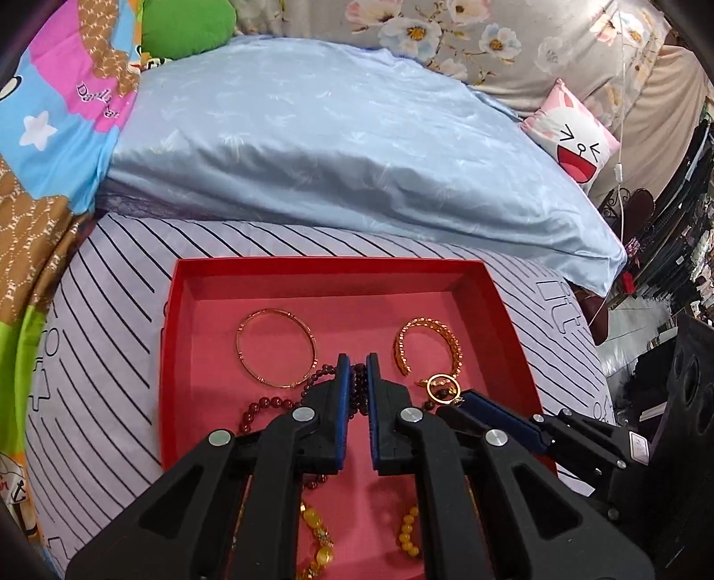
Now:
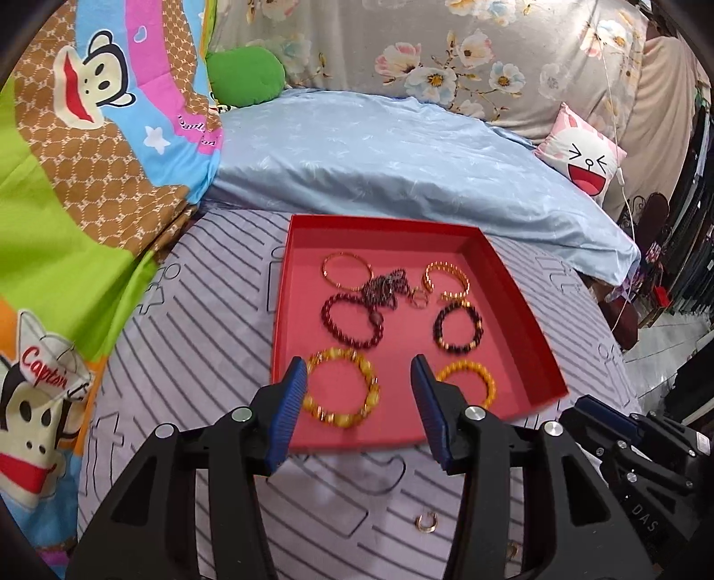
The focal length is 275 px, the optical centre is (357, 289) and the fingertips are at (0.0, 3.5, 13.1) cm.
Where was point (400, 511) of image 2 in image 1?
out of view
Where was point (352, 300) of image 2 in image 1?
[285, 408]
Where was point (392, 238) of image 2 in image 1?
[347, 278]
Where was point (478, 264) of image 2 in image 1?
[471, 311]
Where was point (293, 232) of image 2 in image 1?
[186, 284]
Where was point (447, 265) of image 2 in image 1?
[430, 322]
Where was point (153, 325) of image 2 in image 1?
[46, 430]
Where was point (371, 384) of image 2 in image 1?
[320, 538]
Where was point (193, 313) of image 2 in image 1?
[79, 419]
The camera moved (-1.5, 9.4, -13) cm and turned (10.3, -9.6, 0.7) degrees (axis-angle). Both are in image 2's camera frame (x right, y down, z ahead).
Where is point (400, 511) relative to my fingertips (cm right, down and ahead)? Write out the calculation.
Match in image 1: out of view, so can't triangulate
Depth by eye ≈ 15.3 cm
Right of the camera ≈ 3.2 cm
Down from the camera ≈ 16.5 cm
From the fingertips = (right, down, depth) − fingertips = (3.2, 16.5, 15.3) − (0.0, 3.5, 13.1) = (3.2, 13.0, 2.2) cm
Would the fingertips close on that exact spot? no
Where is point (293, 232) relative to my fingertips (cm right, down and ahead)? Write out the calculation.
Match in image 1: (186, 284)
Lens distortion: noticeable, but triangulation still works here
With the camera's turn undone = (186, 284) rotated by (-10.3, 9.6, -0.7) degrees = (243, 334)
Shift in y = 334 − 232 = 102 px
Pixels from centre = 334 − 289 = 45 px
Depth = (focal length × move down − pixels from centre × move ahead) / shift = (275 × 9.4 − 45 × (-13)) / 102 = (2585 − (-585)) / 102 = 3170 / 102 = 31.1 cm
Right of the camera ≈ -7.4 cm
Down from the camera ≈ -6.7 cm
From the fingertips = (right, down, depth) − fingertips = (-7.4, -6.7, 31.1) − (0.0, 3.5, 13.1) = (-7.4, -10.2, 18.0) cm
Would the fingertips close on that exact spot? no
